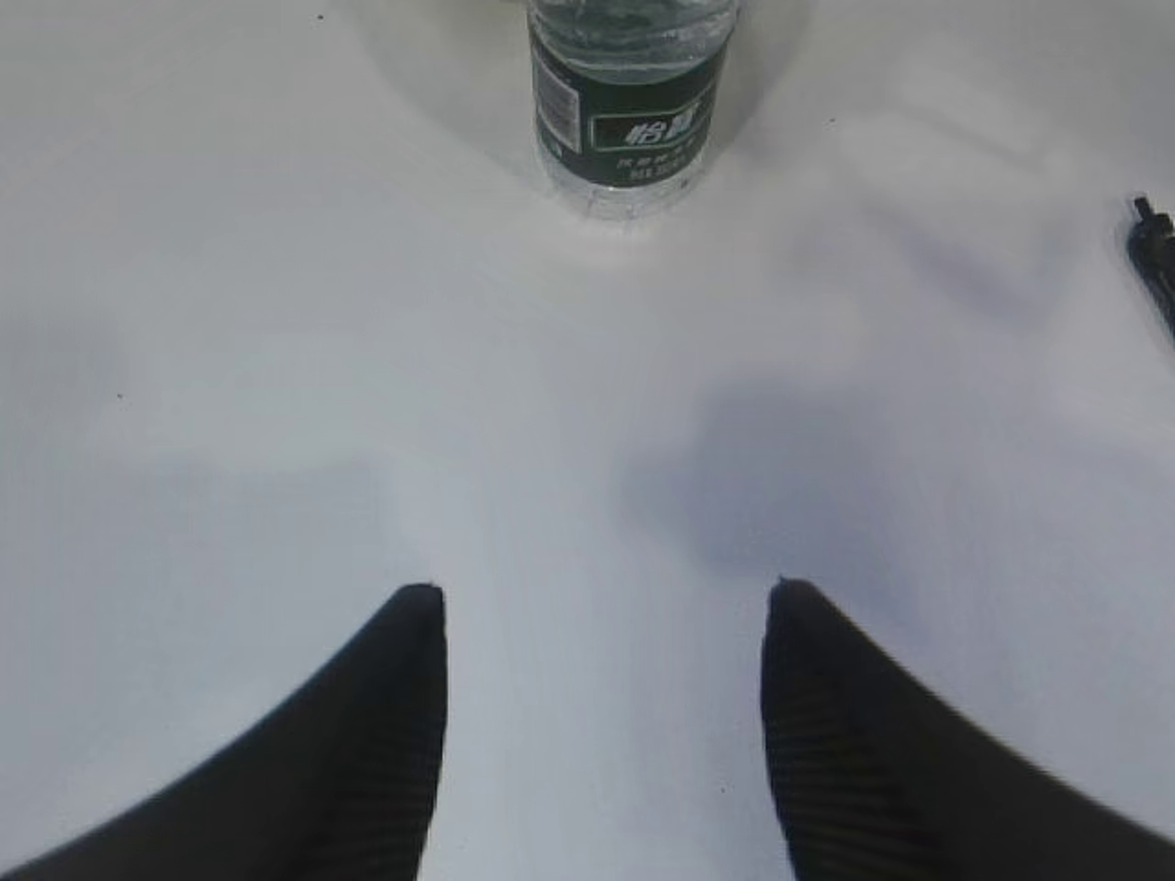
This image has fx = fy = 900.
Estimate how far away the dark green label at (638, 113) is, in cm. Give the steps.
Real span ~ 5.4 cm
Edge pixels: (536, 106), (709, 119)
Apparent span = sqrt((709 - 536)**2 + (119 - 106)**2) = 173 px
Distance from the camera = focal length * real span / apparent span = 900 * 5.4 / 173 = 28.1 cm
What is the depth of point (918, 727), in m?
0.083
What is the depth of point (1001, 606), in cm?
28.9
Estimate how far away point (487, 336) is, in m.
0.317
